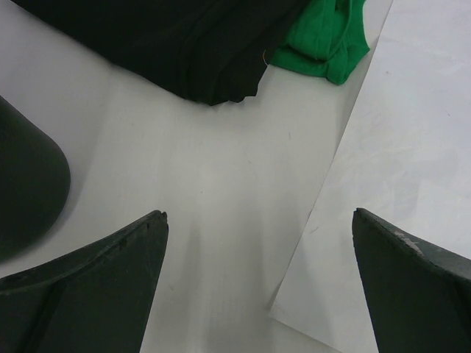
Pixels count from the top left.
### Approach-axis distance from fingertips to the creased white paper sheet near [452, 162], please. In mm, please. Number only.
71

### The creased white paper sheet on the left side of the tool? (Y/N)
N

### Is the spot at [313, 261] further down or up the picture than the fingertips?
down

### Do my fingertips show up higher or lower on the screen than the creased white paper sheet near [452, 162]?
lower

